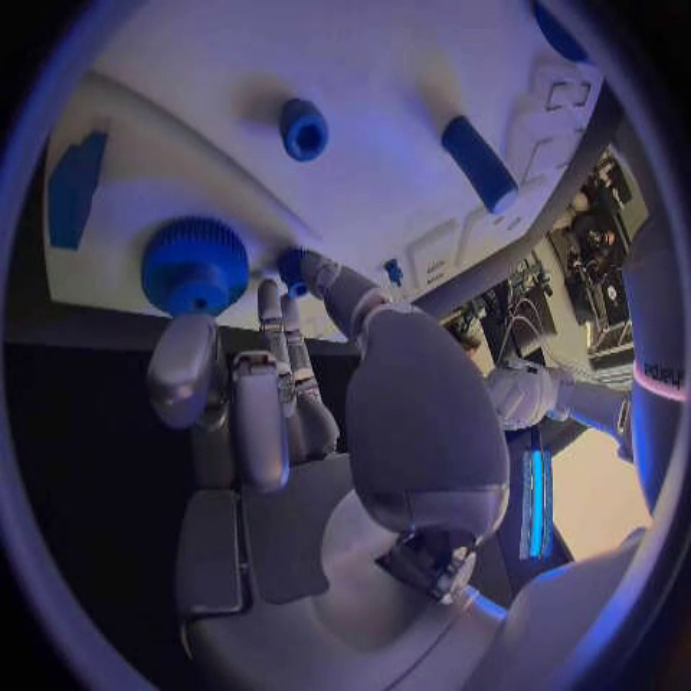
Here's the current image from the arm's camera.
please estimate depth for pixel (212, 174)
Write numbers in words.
six centimetres
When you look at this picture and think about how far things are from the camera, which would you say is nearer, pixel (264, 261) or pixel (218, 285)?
pixel (218, 285)
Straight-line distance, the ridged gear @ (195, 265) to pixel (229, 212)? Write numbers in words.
three centimetres
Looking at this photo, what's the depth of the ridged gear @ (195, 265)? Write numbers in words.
eight centimetres
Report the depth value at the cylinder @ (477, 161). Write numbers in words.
six centimetres
